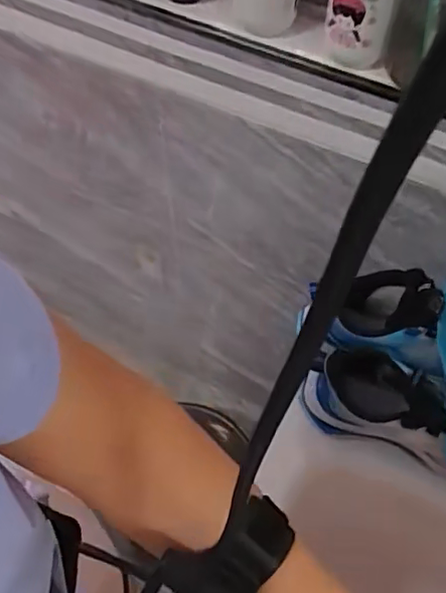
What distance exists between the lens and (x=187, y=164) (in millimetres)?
881

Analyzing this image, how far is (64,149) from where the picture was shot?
107.9cm

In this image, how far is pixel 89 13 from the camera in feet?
2.533

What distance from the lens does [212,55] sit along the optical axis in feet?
2.403

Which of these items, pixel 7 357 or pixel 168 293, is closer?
pixel 7 357

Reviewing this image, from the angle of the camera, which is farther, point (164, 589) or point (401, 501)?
point (401, 501)

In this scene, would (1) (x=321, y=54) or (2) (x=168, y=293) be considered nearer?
(1) (x=321, y=54)

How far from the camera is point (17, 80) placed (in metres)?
0.972

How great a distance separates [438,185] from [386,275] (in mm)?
160

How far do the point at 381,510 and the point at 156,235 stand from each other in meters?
0.695

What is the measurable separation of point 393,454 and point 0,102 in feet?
2.868

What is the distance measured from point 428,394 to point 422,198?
0.296 m

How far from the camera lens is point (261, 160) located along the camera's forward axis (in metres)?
0.805

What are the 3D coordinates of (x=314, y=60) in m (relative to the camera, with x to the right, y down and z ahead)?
(0.104, -0.263, 0.659)

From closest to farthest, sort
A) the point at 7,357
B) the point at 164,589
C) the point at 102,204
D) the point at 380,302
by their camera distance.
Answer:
1. the point at 7,357
2. the point at 164,589
3. the point at 380,302
4. the point at 102,204

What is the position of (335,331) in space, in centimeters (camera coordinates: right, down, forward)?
(11.1, 3.4, 55.6)

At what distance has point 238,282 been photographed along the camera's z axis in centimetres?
110.4

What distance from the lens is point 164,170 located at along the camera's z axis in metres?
0.929

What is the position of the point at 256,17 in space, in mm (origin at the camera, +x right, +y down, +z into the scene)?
(44, -356, 762)

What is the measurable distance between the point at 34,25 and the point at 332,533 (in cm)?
77.3

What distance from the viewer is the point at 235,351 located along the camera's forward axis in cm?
132.1

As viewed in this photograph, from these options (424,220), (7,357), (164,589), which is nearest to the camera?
(7,357)

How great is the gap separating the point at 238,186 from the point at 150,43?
0.219m
